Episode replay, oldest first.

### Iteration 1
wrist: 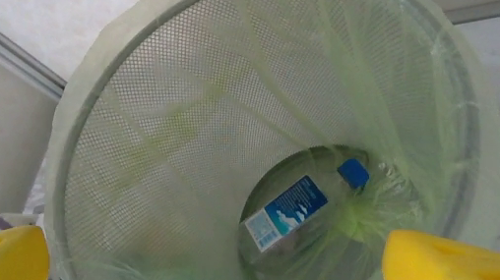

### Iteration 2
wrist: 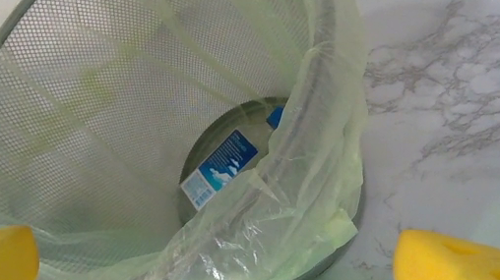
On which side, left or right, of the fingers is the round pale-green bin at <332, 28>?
right
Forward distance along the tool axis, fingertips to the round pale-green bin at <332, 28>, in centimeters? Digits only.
9.0
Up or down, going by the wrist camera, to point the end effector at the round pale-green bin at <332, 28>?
up
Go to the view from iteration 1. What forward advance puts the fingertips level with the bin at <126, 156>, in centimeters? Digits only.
21.1
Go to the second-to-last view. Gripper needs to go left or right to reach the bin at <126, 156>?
left
